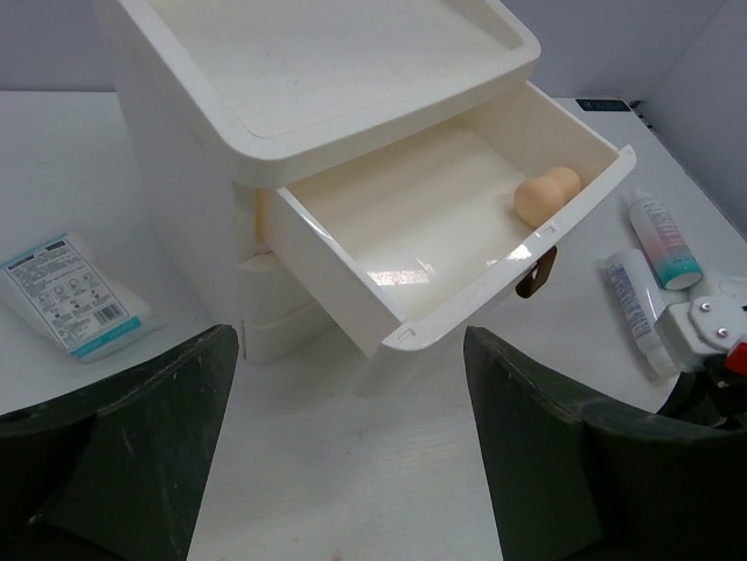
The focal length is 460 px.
sideways alignment to the drawer located at (403,239) - 1.3 inches right.
forward gap from the gripper tips along the gripper's pointing direction to the drawer located at (403,239) - 6.1 inches.
